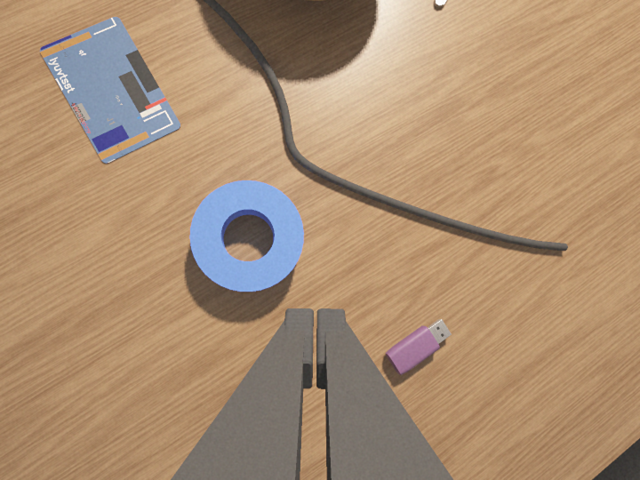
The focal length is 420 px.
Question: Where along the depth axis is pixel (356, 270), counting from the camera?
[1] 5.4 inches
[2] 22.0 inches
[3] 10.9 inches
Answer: 3

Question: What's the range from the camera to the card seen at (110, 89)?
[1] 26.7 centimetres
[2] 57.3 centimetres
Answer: 1

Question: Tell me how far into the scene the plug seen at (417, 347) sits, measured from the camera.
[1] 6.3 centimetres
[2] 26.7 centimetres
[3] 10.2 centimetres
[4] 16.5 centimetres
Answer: 2

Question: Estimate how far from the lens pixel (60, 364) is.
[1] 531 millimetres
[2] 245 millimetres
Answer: 2

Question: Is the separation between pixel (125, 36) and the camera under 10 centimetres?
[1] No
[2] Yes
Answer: 1

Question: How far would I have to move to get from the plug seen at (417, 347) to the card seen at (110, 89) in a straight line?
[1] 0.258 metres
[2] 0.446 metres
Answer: 1

